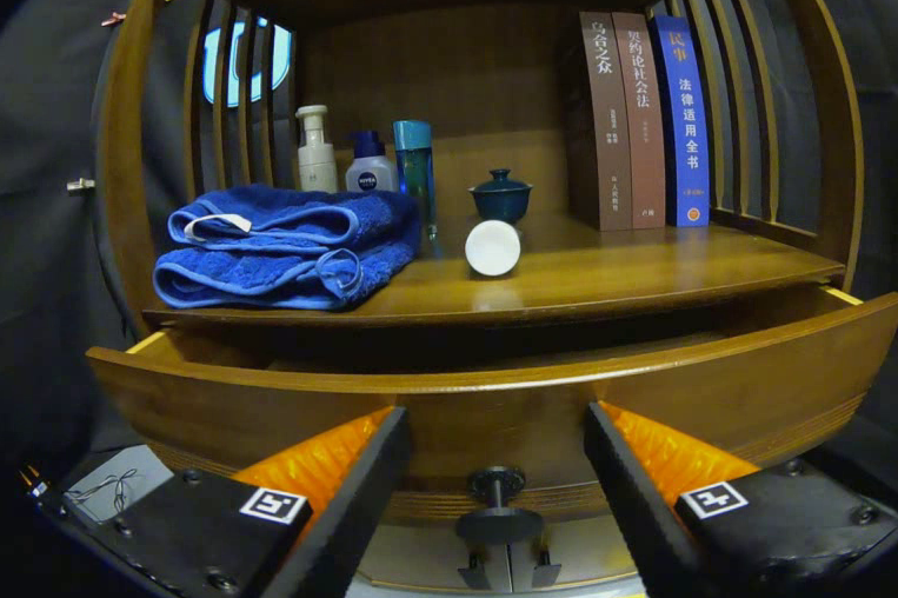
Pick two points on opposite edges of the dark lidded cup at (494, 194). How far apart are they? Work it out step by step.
Physical size ≈ 6.5 cm
Endpoints: (470, 190), (529, 200)
Apparent size = √((529 - 470)² + (200 - 190)²) = 60 px
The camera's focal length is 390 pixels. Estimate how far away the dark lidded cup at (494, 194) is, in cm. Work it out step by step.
Distance = focal length × physical size / apparent size = 390 × 6.5 / 60 = 42.2 cm
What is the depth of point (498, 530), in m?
0.10
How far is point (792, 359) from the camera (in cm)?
13.2
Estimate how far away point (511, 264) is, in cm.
24.4
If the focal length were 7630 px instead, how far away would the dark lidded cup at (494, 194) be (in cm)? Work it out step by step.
Distance = focal length × physical size / apparent size = 7630 × 6.5 / 60 = 826.6 cm
